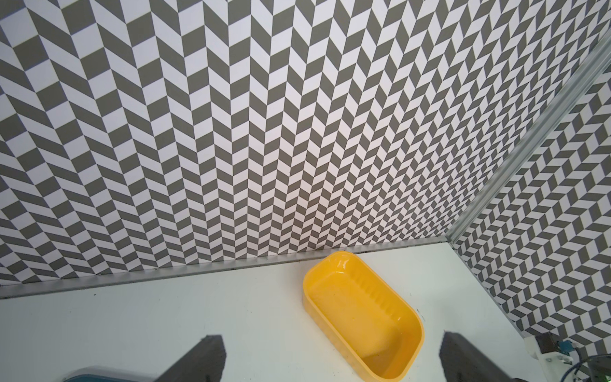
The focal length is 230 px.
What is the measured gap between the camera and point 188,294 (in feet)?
1.49

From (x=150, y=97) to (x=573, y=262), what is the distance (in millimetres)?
861

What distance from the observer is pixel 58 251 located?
1.254 ft

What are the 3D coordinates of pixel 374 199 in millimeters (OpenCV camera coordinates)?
(168, 20, 542)

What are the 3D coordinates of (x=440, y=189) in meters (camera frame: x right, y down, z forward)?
(0.366, -0.003, 0.605)

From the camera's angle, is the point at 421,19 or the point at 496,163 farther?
the point at 496,163

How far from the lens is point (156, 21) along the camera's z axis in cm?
25.0

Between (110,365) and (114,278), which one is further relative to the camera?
(114,278)

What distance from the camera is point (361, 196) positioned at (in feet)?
1.72

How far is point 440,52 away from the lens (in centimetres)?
36.0

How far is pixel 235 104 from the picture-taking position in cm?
32.2

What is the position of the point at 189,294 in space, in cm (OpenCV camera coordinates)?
(-22.9, 19.3, 45.1)

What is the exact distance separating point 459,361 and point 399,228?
635mm

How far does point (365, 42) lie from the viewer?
1.048ft

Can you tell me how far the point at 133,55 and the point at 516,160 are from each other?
2.683 feet

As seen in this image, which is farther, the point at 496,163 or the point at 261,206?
the point at 496,163

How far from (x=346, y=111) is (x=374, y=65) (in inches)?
2.84

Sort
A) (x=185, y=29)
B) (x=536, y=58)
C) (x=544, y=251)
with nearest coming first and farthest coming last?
1. (x=185, y=29)
2. (x=536, y=58)
3. (x=544, y=251)

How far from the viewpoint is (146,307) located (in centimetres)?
42.1

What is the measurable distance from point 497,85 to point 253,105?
18.18 inches

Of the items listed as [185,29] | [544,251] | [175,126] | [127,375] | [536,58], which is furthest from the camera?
[544,251]

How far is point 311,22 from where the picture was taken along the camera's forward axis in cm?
28.7

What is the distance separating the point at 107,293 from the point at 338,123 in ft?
1.66
